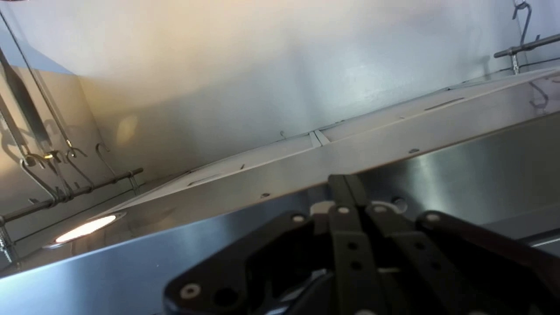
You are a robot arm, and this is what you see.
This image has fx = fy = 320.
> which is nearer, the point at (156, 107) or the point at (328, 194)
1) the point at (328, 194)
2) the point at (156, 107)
1
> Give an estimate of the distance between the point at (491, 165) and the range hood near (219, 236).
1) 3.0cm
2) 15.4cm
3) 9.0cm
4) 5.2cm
2
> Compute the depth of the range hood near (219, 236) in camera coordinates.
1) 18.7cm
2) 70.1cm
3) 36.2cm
1
